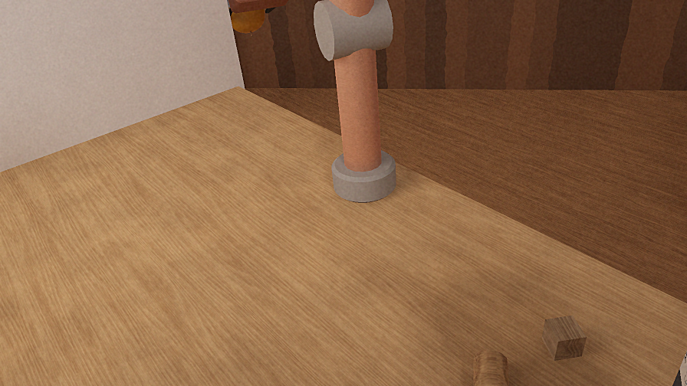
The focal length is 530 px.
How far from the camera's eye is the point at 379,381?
40.7cm

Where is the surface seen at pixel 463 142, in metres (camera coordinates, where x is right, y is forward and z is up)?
(0.591, 2.596, 0.251)

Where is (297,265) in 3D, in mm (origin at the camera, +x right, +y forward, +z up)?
(-46, 527, -72)

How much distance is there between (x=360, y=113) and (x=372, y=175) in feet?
0.24

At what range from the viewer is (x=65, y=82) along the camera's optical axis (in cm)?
75.8

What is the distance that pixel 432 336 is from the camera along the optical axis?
1.437ft

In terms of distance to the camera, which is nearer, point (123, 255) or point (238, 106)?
point (123, 255)

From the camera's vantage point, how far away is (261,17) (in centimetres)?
100.9

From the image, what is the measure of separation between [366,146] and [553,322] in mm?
266

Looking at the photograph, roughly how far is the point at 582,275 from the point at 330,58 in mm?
315

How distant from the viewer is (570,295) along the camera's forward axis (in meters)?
0.46

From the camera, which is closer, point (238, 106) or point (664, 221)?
point (238, 106)

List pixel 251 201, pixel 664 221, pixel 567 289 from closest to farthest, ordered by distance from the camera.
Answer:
pixel 567 289 < pixel 251 201 < pixel 664 221

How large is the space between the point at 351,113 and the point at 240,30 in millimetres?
551

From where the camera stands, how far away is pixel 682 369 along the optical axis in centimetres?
24.2

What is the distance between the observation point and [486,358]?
385 millimetres

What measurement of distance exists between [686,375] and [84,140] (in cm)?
80.9

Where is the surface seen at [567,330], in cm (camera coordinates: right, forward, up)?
(17.2, 40.4, -10.5)

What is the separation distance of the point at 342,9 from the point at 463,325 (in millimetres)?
307

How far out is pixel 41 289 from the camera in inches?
20.90

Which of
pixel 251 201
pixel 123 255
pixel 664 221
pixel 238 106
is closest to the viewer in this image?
pixel 123 255

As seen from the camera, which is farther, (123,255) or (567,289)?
(123,255)

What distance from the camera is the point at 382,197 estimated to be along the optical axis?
0.60 meters
